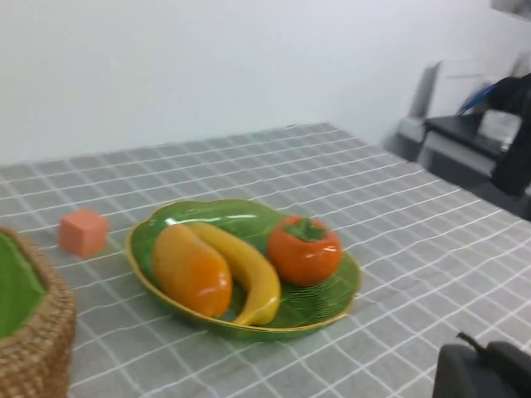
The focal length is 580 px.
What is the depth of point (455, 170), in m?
1.431
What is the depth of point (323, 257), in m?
0.633
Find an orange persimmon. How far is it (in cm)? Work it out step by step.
Location: (304, 249)
Opposite edges: (276, 227), (329, 276)
Size in pixels = √((329 - 276)² + (276 - 227)²) = 72 px
Physical size ≈ 8.1 cm
Distance from the camera = focal length · physical size / size in pixels = 580 · 8.1 / 72 = 65.2 cm
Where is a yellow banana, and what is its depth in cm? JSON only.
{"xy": [252, 269], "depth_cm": 60.4}
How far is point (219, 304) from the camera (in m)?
0.570
